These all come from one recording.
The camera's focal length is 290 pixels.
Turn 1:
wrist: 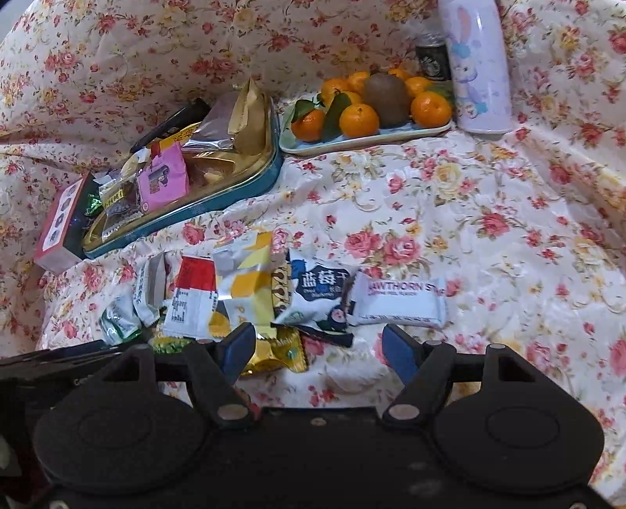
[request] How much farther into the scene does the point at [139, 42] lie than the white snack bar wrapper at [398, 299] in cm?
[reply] 5.6cm
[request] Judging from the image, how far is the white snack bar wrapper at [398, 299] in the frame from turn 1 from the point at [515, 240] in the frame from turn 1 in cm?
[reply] 10.8cm
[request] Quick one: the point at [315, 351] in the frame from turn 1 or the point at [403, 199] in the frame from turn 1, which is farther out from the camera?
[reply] the point at [403, 199] in the frame from turn 1
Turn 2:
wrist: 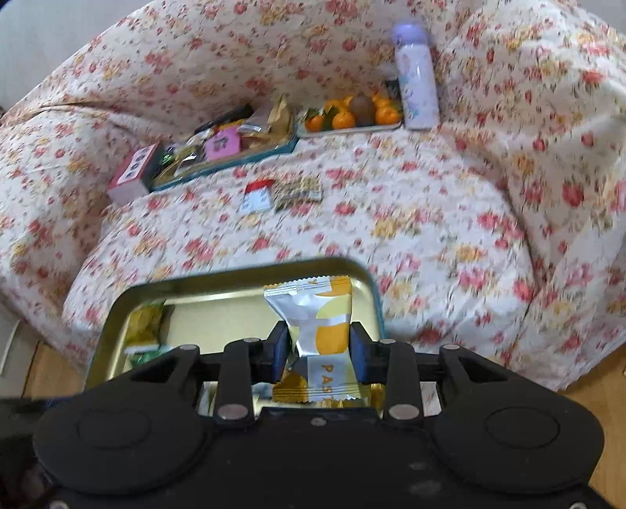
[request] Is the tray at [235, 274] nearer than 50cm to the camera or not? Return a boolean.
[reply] true
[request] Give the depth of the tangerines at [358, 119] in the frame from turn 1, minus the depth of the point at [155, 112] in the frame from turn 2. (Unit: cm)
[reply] -29.6cm
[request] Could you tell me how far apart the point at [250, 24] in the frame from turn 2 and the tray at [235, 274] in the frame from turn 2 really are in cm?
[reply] 47.0cm
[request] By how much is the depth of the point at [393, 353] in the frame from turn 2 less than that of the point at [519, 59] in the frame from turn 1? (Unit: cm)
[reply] 12.4cm
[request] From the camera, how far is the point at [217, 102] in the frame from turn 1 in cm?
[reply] 33.6cm
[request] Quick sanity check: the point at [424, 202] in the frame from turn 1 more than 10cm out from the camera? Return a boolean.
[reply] true
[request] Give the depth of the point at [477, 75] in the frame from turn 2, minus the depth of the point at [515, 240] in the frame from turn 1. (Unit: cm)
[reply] 14.9cm
